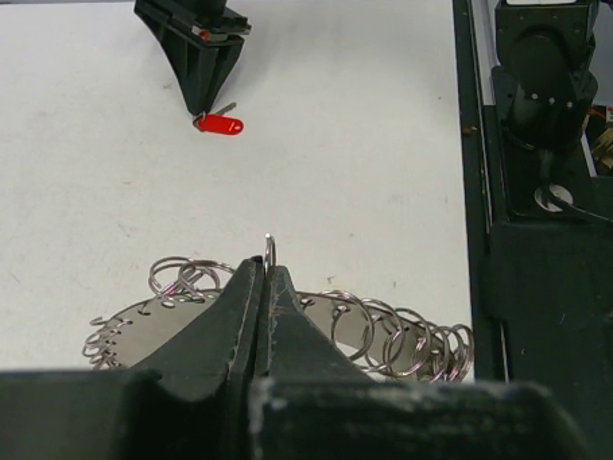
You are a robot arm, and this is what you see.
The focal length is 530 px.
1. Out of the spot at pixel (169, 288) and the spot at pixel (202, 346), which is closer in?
spot at pixel (202, 346)
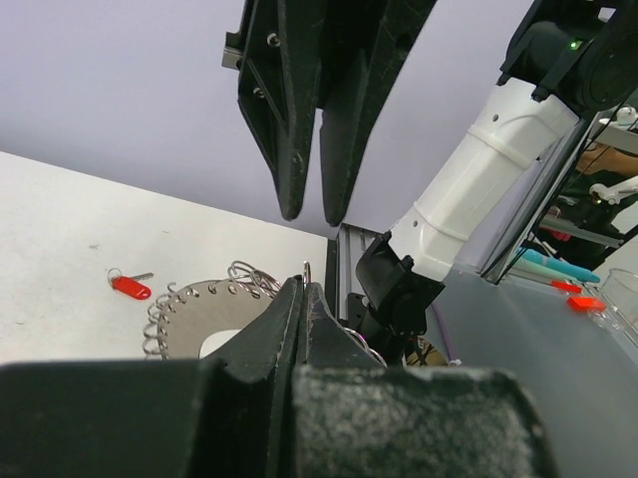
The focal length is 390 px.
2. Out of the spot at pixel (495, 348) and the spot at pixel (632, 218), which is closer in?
spot at pixel (495, 348)
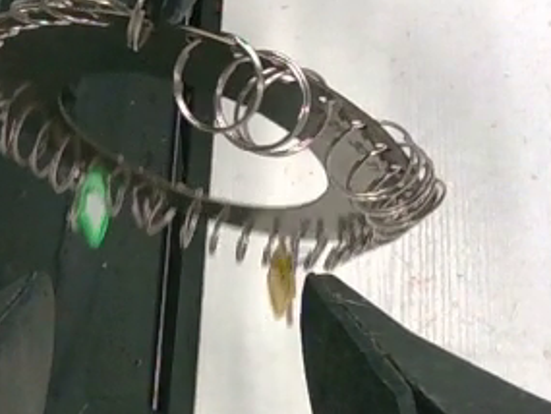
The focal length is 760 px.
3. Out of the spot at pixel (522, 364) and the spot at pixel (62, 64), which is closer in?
spot at pixel (62, 64)
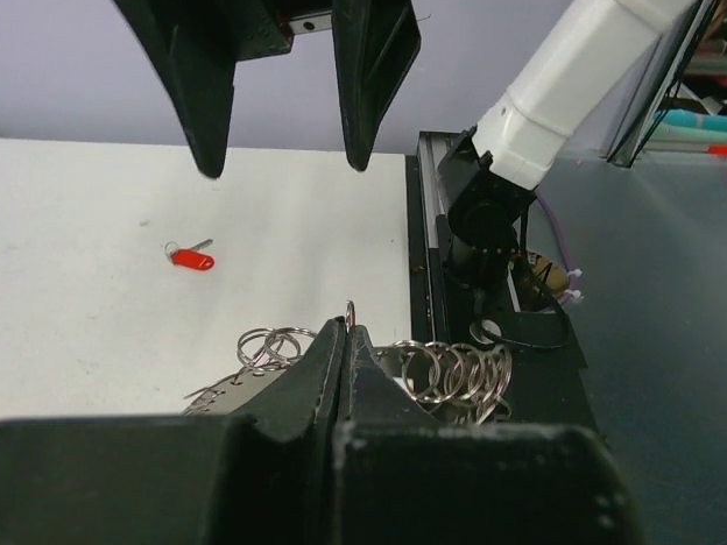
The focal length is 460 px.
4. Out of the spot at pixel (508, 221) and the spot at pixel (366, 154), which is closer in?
spot at pixel (366, 154)
